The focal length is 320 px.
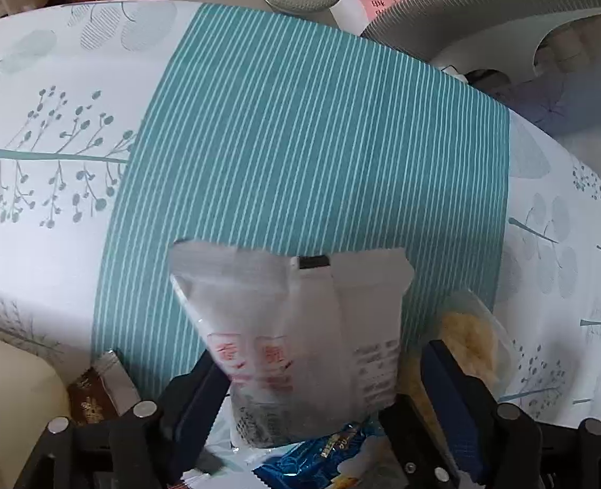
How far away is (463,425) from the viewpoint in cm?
7.1

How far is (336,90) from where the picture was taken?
164 millimetres

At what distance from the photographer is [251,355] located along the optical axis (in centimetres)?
9.4

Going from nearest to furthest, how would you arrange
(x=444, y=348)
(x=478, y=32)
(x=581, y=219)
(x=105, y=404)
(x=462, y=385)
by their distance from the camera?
(x=462, y=385)
(x=444, y=348)
(x=105, y=404)
(x=478, y=32)
(x=581, y=219)

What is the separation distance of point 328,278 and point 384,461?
134 millimetres

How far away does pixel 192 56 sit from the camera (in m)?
0.150

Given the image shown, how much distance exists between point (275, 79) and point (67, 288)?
151 mm

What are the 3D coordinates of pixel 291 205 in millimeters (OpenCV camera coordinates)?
(-4, -19, 156)

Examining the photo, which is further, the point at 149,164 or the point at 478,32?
the point at 478,32

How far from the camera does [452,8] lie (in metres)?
0.165

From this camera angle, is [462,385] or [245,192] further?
[245,192]

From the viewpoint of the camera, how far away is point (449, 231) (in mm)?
173

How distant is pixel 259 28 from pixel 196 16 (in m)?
0.040

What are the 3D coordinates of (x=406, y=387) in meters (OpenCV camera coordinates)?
(0.053, 0.072, 0.146)

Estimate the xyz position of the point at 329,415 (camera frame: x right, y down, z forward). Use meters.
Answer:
(0.010, 0.063, 0.108)

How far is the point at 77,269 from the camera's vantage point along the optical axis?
0.133 meters

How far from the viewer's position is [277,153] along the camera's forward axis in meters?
0.156

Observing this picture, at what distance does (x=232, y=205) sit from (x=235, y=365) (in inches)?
3.15

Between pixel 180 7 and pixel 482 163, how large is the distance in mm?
215

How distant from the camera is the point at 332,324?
0.103m

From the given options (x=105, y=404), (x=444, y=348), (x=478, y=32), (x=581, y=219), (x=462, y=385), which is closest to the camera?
(x=462, y=385)

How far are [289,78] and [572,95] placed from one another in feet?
1.133

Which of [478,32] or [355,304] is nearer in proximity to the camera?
[355,304]
